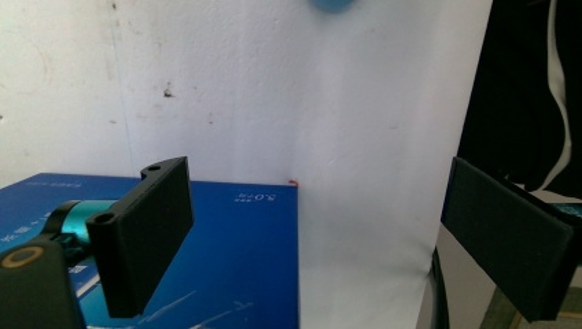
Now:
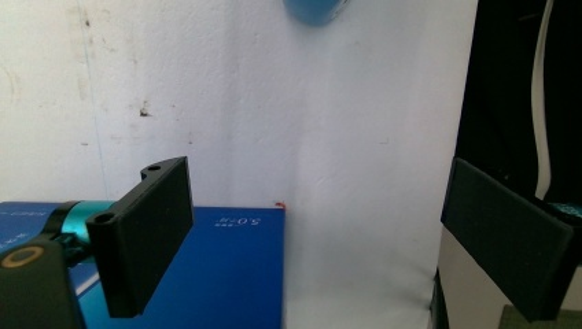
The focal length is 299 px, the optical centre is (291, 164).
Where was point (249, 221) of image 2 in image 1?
[265, 197]
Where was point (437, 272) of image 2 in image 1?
[435, 249]
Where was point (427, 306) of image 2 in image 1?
[425, 277]
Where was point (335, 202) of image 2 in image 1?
[345, 181]
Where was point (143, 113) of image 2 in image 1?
[167, 93]
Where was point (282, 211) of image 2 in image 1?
[295, 189]
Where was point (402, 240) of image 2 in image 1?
[406, 218]
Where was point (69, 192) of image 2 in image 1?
[99, 166]
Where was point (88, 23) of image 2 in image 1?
[115, 6]
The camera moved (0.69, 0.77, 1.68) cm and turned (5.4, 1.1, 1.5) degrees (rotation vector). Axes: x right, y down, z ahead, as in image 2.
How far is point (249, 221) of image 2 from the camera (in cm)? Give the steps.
In image 1: (265, 197)
Lens distortion: small
Without the rotation = (265, 197) rotated by (-5.4, -1.1, -1.5) degrees = (260, 227)
Disparity in x = 260 - 249 = 11 px
Pixels from centre = 260 - 291 = -31 px
Depth = (focal length * move right - pixels from centre * move ahead) / disparity = (299 * 0.69 - (-31) * 1.68) / 11 = (206.31 - (-52.08)) / 11 = 258.39 / 11 = 23.5 cm
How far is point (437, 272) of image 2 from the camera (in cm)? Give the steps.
In image 1: (435, 249)
Lens distortion: small
Without the rotation = (435, 249) rotated by (-5.4, -1.1, -1.5) degrees = (435, 276)
Disparity in y = 276 - 272 = 4 px, too small to triangulate
Depth by eye ≈ 27.5 cm
